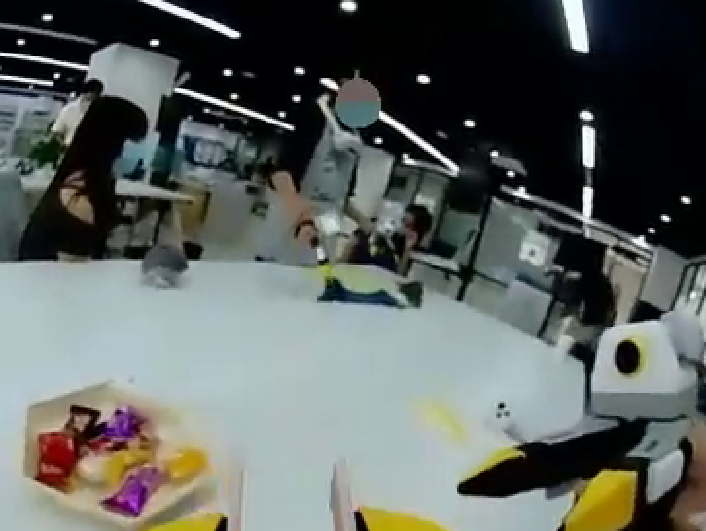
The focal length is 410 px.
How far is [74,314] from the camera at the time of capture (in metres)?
0.622

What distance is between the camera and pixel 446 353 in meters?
1.081

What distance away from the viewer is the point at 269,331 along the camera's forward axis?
848mm

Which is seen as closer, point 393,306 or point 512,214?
point 393,306

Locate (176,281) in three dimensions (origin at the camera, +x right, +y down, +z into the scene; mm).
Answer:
(-441, 32, 967)

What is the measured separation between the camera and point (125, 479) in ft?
0.985

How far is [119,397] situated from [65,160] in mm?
848

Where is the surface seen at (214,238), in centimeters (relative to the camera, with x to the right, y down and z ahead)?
(-158.8, -34.0, 460.6)

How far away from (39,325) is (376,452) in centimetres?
58.2

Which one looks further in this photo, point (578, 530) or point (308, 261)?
point (308, 261)

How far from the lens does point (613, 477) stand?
0.484 ft

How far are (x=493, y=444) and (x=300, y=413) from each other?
0.354 m

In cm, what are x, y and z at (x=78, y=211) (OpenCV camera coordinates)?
(-68.0, -16.2, 87.2)

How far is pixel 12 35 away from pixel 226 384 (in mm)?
6421

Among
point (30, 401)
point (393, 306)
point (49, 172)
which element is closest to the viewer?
point (30, 401)

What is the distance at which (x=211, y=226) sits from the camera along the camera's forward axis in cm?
456.0

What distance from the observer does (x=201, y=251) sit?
409.4cm

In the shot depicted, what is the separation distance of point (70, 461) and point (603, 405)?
1.475 feet

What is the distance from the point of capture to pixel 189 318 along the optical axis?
77.8cm

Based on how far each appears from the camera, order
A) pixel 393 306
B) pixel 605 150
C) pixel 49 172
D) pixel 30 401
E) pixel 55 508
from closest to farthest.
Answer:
1. pixel 55 508
2. pixel 30 401
3. pixel 393 306
4. pixel 49 172
5. pixel 605 150

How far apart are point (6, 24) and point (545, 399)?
245.51 inches

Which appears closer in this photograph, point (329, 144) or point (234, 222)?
point (329, 144)

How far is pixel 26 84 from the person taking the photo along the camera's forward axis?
4.132 meters
